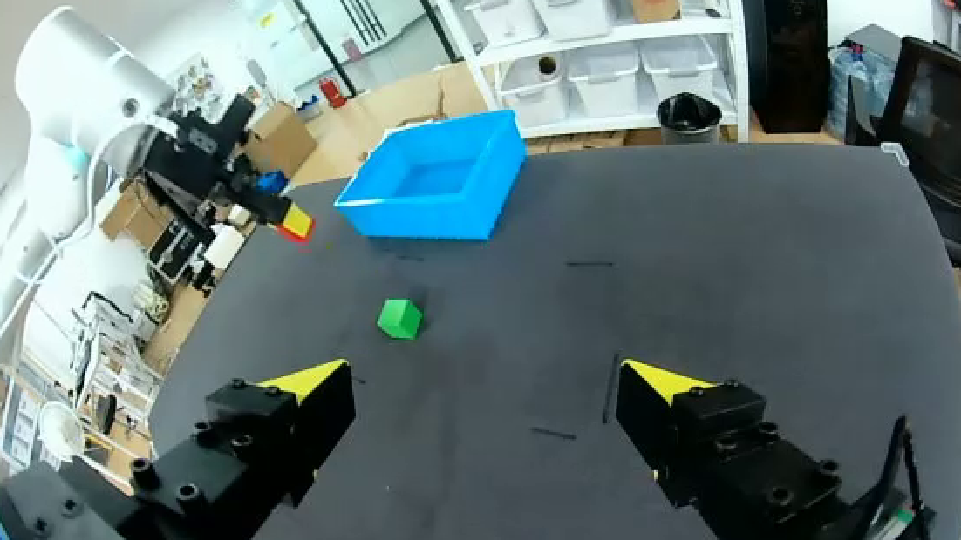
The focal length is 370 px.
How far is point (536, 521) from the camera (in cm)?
20.2
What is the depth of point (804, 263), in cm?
24.1
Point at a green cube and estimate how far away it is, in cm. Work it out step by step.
Location: (400, 317)
Edge pixels: (377, 319), (421, 319)
Apparent size = 421 − 377 = 44 px
Physical size ≈ 4.5 cm
Distance from the camera = focal length × physical size / apparent size = 370 × 4.5 / 44 = 37.8 cm
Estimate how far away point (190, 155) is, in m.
0.23
